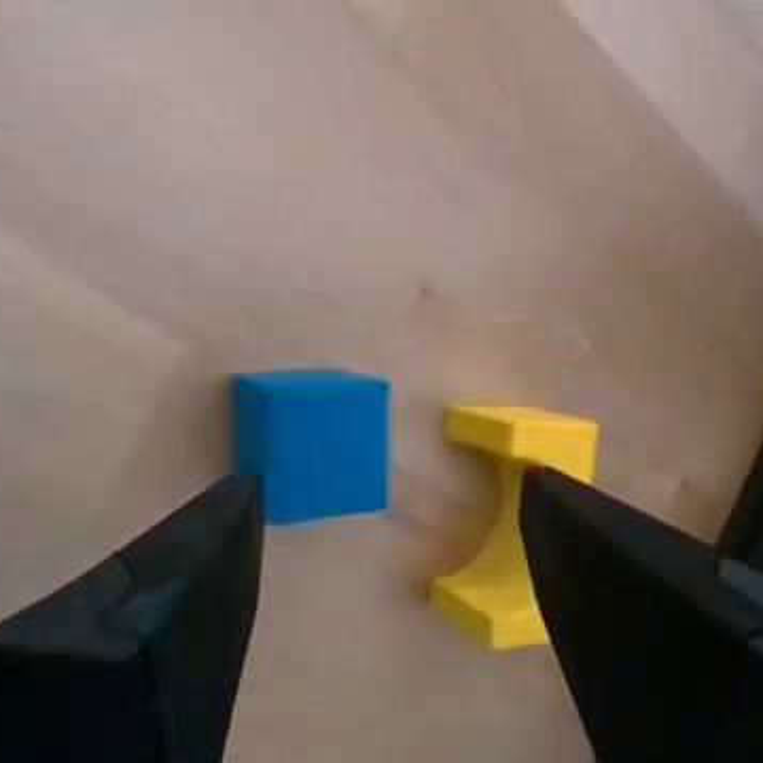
Prompt: In the camera image, which one lacks the other on its left side: the blue cube located at (310, 414) or the yellow arch block located at (522, 435)?
Response: the blue cube

Prompt: Suppose a toss meant for the blue cube located at (310, 414) hit the yellow arch block located at (522, 435) instead. Did it go wide to the left or right of the target, as seen by the camera?
Response: right

